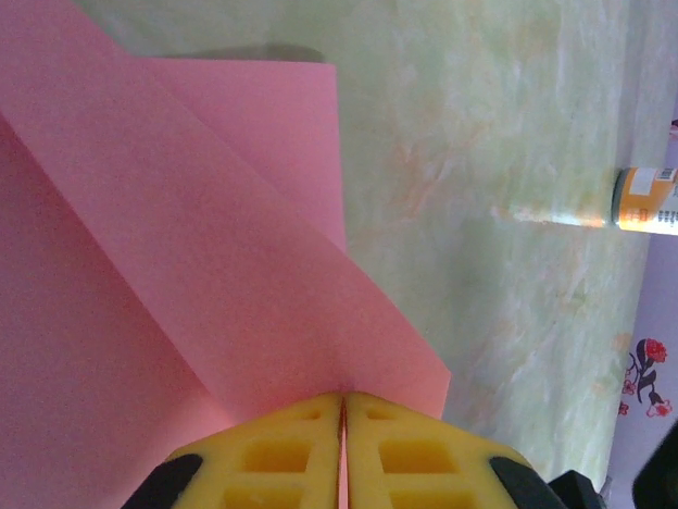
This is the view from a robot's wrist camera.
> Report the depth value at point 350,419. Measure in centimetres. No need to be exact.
8
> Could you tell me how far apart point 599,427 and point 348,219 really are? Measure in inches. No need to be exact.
19
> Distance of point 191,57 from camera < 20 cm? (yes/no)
Yes.
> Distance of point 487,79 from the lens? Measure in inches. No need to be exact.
7
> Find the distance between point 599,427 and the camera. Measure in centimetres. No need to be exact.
47
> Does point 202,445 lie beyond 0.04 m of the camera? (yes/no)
Yes.
